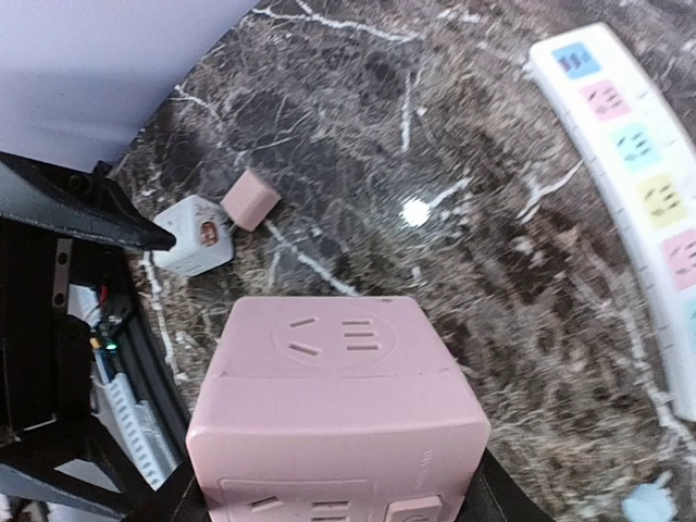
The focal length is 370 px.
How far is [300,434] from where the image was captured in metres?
0.060

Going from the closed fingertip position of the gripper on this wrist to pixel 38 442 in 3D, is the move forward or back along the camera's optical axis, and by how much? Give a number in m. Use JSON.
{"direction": "forward", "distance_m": 0.019}

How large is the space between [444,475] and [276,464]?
3.5 cm

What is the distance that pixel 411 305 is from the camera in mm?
111

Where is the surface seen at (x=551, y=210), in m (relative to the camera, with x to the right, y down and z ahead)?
(0.156, -0.038, 0.239)

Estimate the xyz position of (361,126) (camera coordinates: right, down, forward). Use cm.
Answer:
(2.2, -12.3, 32.3)

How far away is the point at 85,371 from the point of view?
0.487 feet

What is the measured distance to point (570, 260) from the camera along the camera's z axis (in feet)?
0.745

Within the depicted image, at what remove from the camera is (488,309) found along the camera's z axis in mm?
246

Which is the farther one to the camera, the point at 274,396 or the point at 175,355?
the point at 175,355

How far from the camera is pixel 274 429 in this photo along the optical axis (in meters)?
0.061

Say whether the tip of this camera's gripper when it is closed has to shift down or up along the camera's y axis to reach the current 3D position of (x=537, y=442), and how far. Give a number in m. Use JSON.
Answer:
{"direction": "down", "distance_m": 0.071}

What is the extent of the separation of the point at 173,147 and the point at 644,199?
1.643ft

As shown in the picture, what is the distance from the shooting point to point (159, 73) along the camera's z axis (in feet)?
1.556

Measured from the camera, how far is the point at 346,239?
30.5 centimetres

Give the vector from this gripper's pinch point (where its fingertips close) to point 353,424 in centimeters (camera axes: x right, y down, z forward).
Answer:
(0.3, -2.3, -3.1)

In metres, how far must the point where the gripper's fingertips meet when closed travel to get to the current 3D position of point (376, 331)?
0.035

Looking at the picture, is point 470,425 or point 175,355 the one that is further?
point 175,355

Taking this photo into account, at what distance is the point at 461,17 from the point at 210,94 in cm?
31.9

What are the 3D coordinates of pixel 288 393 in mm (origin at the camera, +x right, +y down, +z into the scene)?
(-10, 26, 70)

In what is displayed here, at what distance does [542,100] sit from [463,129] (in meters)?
0.074

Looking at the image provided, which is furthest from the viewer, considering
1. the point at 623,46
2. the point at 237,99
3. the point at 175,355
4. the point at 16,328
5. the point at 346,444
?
the point at 237,99

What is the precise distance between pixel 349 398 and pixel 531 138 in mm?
268

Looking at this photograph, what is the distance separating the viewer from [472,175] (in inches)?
10.64

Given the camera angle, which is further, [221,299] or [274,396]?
[221,299]

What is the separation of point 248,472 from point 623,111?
300 millimetres

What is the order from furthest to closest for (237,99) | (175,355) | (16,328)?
(237,99)
(175,355)
(16,328)
